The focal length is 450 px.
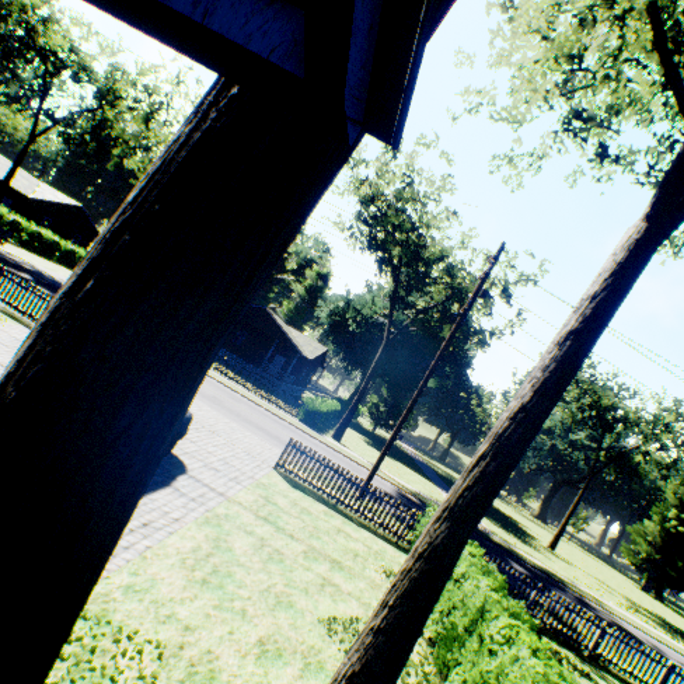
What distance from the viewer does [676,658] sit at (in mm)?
22509

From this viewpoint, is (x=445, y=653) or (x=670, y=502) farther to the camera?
(x=670, y=502)

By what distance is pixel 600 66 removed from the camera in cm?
681

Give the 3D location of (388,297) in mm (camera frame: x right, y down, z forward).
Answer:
(6469, -5581, 60874)

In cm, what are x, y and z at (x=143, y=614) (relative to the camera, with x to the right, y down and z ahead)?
(-253, 351, 554)

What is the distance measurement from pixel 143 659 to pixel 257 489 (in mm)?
7778

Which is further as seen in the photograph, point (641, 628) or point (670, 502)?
point (670, 502)

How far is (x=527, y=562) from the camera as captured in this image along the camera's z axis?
85.1ft

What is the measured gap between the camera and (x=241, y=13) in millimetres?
1087

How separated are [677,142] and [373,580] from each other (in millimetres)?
12808

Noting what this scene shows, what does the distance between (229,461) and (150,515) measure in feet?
18.7

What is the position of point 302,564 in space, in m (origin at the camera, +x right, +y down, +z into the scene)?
(-0.85, 4.87, 9.39)

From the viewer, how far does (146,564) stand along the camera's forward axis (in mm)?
6597

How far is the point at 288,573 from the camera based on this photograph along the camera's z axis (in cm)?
861

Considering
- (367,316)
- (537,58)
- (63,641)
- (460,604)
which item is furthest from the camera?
(367,316)

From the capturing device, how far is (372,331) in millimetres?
56050

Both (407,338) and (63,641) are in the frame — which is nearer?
(63,641)

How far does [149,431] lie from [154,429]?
37 millimetres

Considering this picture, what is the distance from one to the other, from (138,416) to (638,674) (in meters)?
20.9

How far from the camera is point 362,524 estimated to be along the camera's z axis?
14.9 m

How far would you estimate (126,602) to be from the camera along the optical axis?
561cm

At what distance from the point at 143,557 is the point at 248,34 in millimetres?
7483

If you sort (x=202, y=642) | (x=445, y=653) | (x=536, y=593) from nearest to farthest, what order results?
(x=202, y=642)
(x=445, y=653)
(x=536, y=593)
